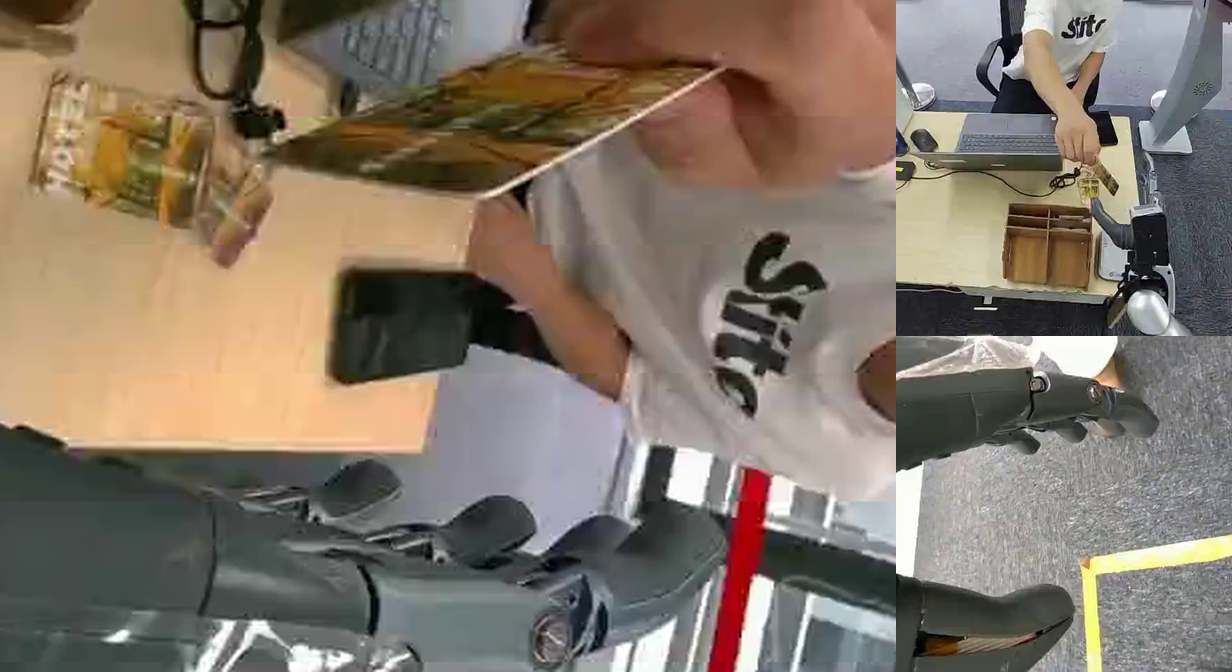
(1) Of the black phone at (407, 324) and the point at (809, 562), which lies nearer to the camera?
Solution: the black phone at (407, 324)
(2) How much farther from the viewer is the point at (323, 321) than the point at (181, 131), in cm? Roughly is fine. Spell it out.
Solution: thirteen centimetres
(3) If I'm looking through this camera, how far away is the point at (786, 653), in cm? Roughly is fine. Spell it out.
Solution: three hundred thirty-six centimetres
